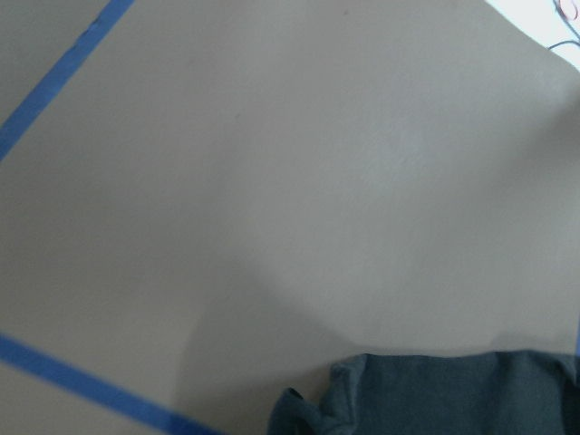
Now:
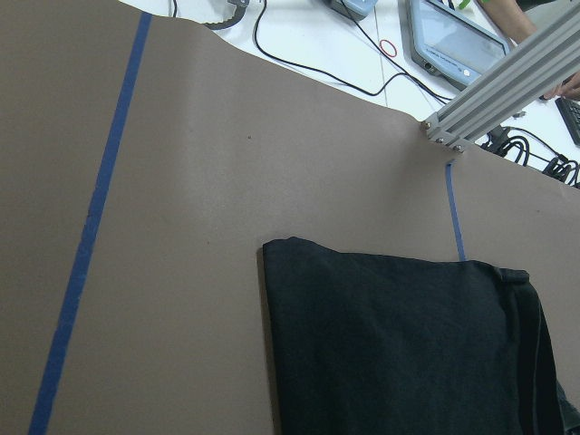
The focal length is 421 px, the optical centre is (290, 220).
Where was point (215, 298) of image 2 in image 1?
[219, 187]
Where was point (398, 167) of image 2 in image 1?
[538, 126]
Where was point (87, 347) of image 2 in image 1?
[22, 177]
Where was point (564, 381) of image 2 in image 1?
out of view
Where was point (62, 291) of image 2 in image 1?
[21, 98]
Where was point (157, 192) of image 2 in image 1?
[195, 30]
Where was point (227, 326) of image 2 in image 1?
[222, 229]
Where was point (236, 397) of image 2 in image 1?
[197, 323]
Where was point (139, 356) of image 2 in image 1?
[85, 216]
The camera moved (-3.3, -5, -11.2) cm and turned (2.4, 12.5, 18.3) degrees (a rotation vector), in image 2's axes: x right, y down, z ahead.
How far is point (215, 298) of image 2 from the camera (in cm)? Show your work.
Match in image 1: (219, 187)
Lens distortion: small
Corrected for the turn = (219, 187) rotated by (-2.4, -12.5, -18.3) degrees = (116, 244)
Parallax in x = 116 - 215 = -99 px
Pixels from centre = 116 - 290 = -174 px
Depth = (focal length * move right - pixels from centre * move ahead) / parallax = (421 * (-3.3) - (-174) * (-11.2)) / (-99) = (-1389.3 - 1948.8) / (-99) = -3338.1 / (-99) = 33.7 cm
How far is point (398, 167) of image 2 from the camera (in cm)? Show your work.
Match in image 1: (538, 126)
Lens distortion: small
Corrected for the turn = (538, 126) rotated by (-2.4, -12.5, -18.3) degrees = (392, 99)
Parallax in y = 99 - 167 = -68 px
Pixels from centre = 99 - 220 = -121 px
Depth = (focal length * move down - pixels from centre * move ahead) / parallax = (421 * (-5) - (-121) * (-11.2)) / (-68) = (-2105 - 1355.2) / (-68) = -3460.2 / (-68) = 50.9 cm
